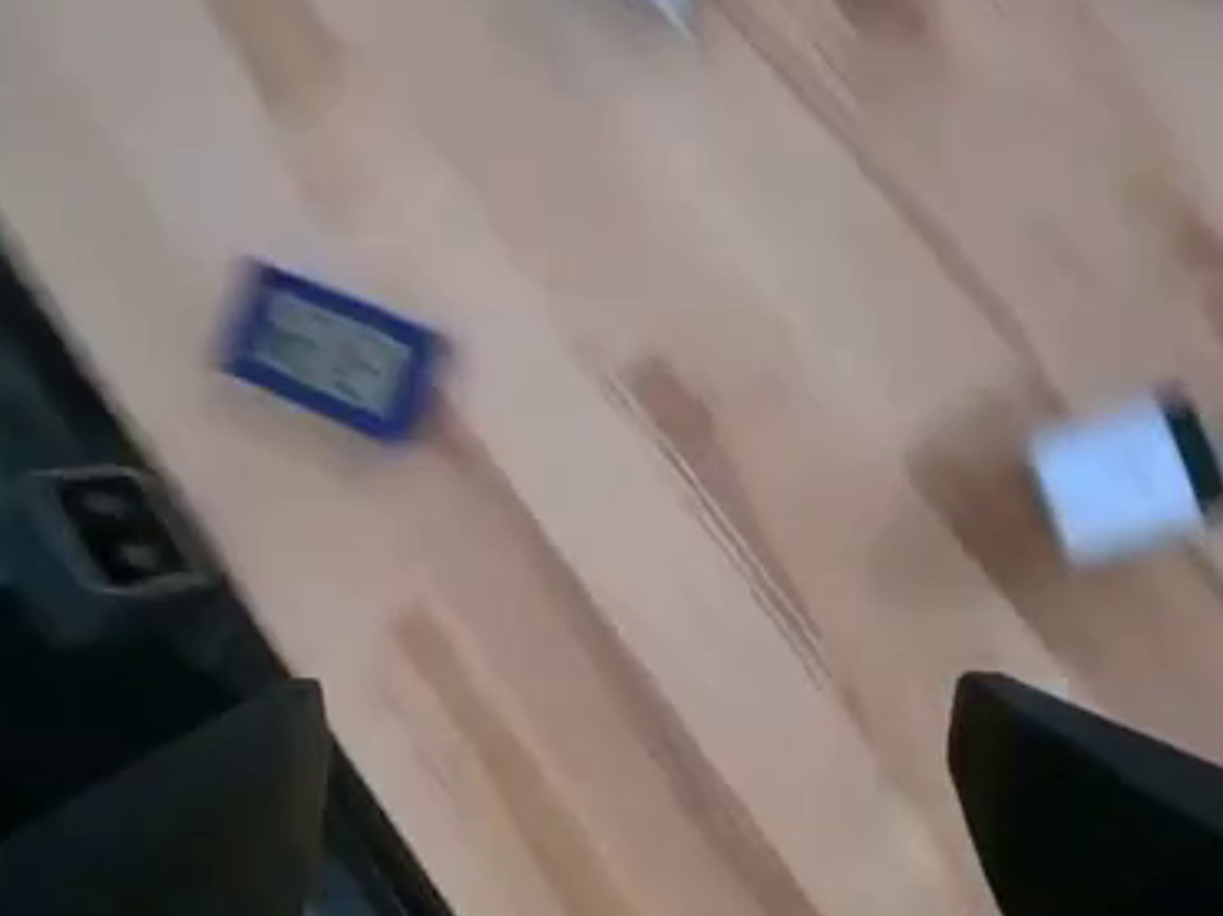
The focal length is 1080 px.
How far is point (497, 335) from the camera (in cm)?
30.9
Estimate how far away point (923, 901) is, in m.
0.281
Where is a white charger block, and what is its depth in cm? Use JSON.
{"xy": [1122, 464], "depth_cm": 23.2}
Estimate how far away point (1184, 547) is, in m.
0.256
